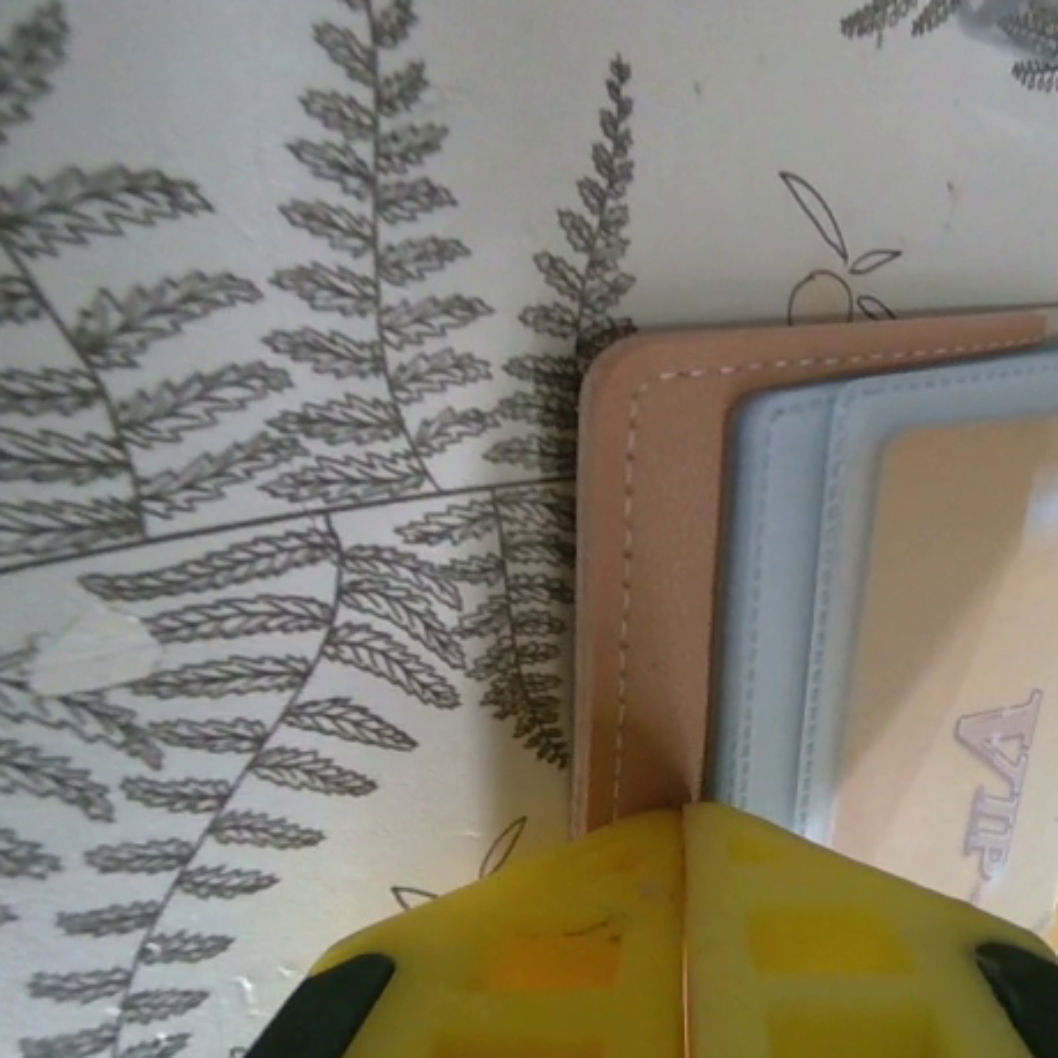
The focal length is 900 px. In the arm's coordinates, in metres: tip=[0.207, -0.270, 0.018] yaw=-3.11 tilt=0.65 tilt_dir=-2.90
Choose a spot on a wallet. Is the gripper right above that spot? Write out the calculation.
Wallet: at (655, 570)
Spot straight below the gripper: (658, 828)
Error right in the picture ~ -0.003 m
Error up in the picture ~ 0.032 m
Picture right, in the arm's axes = (cos(yaw), sin(yaw)) = (cos(-3.11), sin(-3.11)) = (-1.000, -0.032)
Picture up, in the arm's axes = (-sin(yaw), cos(yaw)) = (0.032, -1.000)
Move = error right * picture right + error up * picture up = -0.003 * (-1.000, -0.032) + 0.032 * (0.032, -1.000) = (0.004, -0.032) m
New position = tip + move = (0.207, -0.270) + (0.004, -0.032) = (0.211, -0.302) m
Length of the move = sqrt(0.004**2 + (-0.032)**2) = 0.032 m
Lined up (within 0.02 m)? 0.032 >= 0.02, so no
